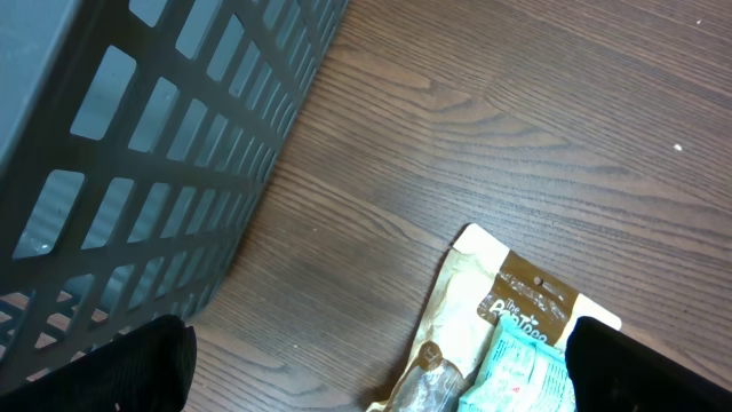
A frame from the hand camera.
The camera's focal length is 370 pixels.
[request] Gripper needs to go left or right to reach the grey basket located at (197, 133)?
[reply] Left
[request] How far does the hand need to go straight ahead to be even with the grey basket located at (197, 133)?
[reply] 9.6 centimetres
